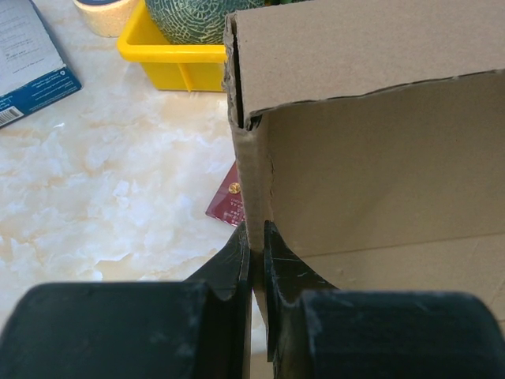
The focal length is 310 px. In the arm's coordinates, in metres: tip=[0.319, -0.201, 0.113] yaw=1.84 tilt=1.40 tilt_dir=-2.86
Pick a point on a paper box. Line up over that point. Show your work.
Paper box: at (367, 126)
Going straight down, the gripper lands at: (258, 229)
Gap right in the image ≈ 0.057 m
Gap up in the image ≈ 0.049 m
Image right, in the arm's axes = (cos(yaw), sin(yaw)) = (cos(1.84), sin(1.84)) = (-0.266, 0.964)
Image up, in the arm's axes = (-sin(yaw), cos(yaw)) = (-0.964, -0.266)
Move = gap right · image right + gap up · image up = 0.057 · (-0.266, 0.964) + 0.049 · (-0.964, -0.266) = (-0.062, 0.042) m
New position = tip + move = (0.319, -0.201) + (-0.062, 0.042) = (0.257, -0.159) m
Length of the move = √((-0.062)² + 0.042²) = 0.075 m
Lined up already (within 0.02 m)? 0.075 ≥ 0.02, so no
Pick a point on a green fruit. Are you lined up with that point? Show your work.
Green fruit: at (186, 21)
Going straight down, the gripper lands at: (258, 229)
Gap right in the image ≈ -0.068 m
Gap up in the image ≈ 0.213 m
Image right, in the arm's axes = (cos(yaw), sin(yaw)) = (cos(1.84), sin(1.84)) = (-0.266, 0.964)
Image up, in the arm's axes = (-sin(yaw), cos(yaw)) = (-0.964, -0.266)
Move = gap right · image right + gap up · image up = -0.068 · (-0.266, 0.964) + 0.213 · (-0.964, -0.266) = (-0.187, -0.122) m
New position = tip + move = (0.319, -0.201) + (-0.187, -0.122) = (0.132, -0.323) m
Length of the move = √((-0.187)² + (-0.122)²) = 0.223 m
Lined up (within 0.02 m)? 0.223 ≥ 0.02, so no
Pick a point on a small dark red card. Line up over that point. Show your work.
Small dark red card: at (226, 207)
Going straight down, the gripper lands at: (258, 229)
Gap right in the image ≈ -0.034 m
Gap up in the image ≈ 0.060 m
Image right, in the arm's axes = (cos(yaw), sin(yaw)) = (cos(1.84), sin(1.84)) = (-0.266, 0.964)
Image up, in the arm's axes = (-sin(yaw), cos(yaw)) = (-0.964, -0.266)
Move = gap right · image right + gap up · image up = -0.034 · (-0.266, 0.964) + 0.060 · (-0.964, -0.266) = (-0.049, -0.049) m
New position = tip + move = (0.319, -0.201) + (-0.049, -0.049) = (0.270, -0.250) m
Length of the move = √((-0.049)² + (-0.049)²) = 0.069 m
Lined up already (within 0.02 m)? 0.069 ≥ 0.02, so no
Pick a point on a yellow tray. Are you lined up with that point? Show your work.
Yellow tray: at (176, 67)
Going straight down, the gripper lands at: (258, 229)
Gap right in the image ≈ -0.085 m
Gap up in the image ≈ 0.193 m
Image right, in the arm's axes = (cos(yaw), sin(yaw)) = (cos(1.84), sin(1.84)) = (-0.266, 0.964)
Image up, in the arm's axes = (-sin(yaw), cos(yaw)) = (-0.964, -0.266)
Move = gap right · image right + gap up · image up = -0.085 · (-0.266, 0.964) + 0.193 · (-0.964, -0.266) = (-0.163, -0.133) m
New position = tip + move = (0.319, -0.201) + (-0.163, -0.133) = (0.156, -0.334) m
Length of the move = √((-0.163)² + (-0.133)²) = 0.210 m
Lined up (within 0.02 m)? 0.210 ≥ 0.02, so no
